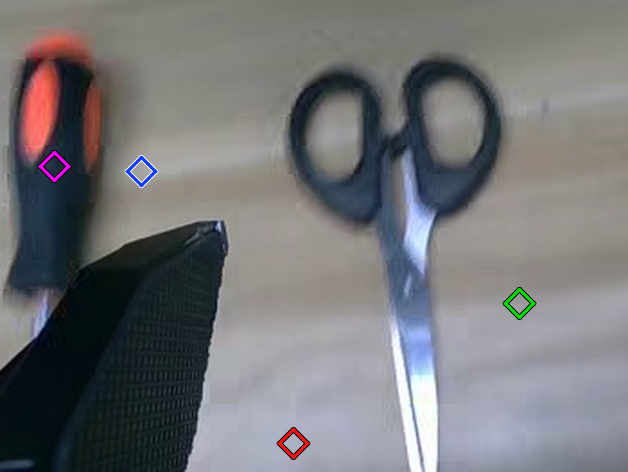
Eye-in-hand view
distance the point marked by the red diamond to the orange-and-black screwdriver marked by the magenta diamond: 114 mm.
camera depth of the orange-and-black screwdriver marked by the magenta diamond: 233 mm.
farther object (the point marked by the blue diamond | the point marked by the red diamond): The point marked by the blue diamond.
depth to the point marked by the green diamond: 201 mm.
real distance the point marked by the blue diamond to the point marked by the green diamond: 131 mm.
